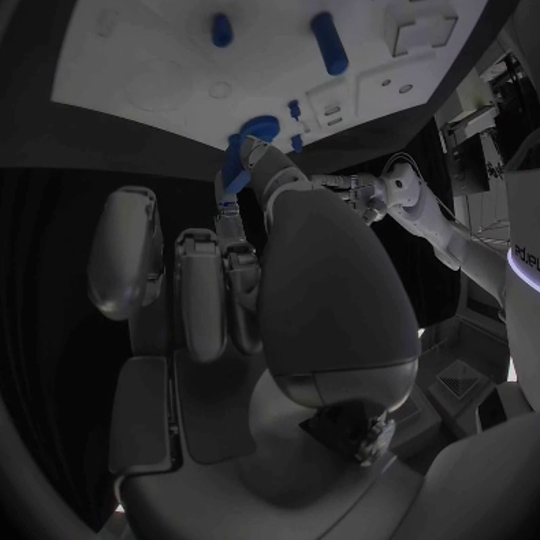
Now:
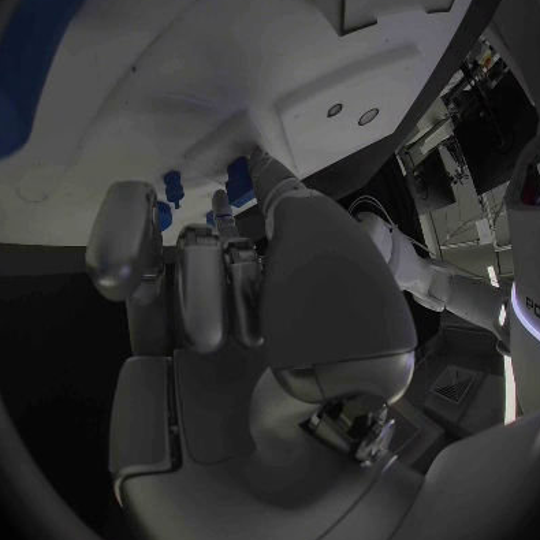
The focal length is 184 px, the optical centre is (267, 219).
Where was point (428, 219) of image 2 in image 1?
[463, 203]
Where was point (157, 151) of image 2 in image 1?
[296, 87]
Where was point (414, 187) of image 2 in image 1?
[453, 167]
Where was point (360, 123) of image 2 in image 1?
[400, 92]
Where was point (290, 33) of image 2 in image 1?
[371, 48]
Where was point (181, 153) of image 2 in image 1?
[304, 91]
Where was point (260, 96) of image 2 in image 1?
[351, 71]
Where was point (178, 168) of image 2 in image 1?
[298, 99]
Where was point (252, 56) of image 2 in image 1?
[353, 54]
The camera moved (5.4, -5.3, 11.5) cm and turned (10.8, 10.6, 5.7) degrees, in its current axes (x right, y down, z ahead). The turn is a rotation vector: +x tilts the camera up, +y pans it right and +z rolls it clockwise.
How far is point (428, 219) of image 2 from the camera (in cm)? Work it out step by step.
In image 1: (463, 203)
Lens distortion: too large to triangulate
Estimated depth ~ 290.1 cm
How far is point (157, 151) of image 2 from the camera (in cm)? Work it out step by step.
In image 1: (296, 87)
Lens distortion: too large to triangulate
Estimated depth ~ 10.1 cm
